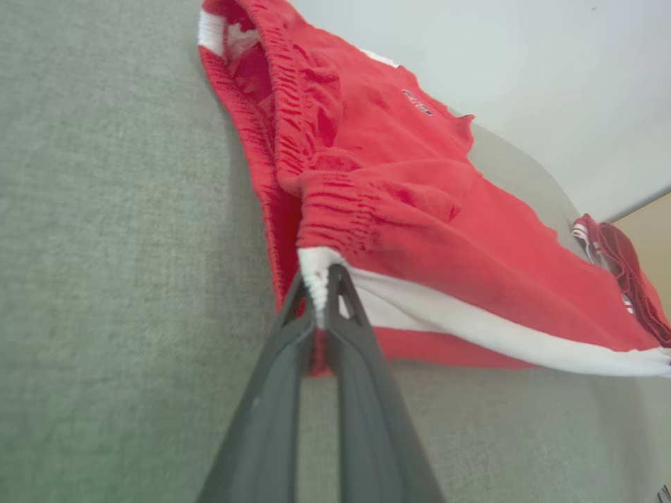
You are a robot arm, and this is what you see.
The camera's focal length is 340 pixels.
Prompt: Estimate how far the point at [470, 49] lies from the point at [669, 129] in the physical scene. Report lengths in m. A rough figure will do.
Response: 0.71 m

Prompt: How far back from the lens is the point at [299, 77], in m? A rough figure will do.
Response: 0.18 m

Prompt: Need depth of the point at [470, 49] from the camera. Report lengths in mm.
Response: 586 mm

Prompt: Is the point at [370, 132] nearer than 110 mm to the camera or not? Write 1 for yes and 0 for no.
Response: 0

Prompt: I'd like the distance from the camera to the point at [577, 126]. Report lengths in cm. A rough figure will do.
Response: 81 cm

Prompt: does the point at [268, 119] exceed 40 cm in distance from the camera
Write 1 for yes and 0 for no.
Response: 0

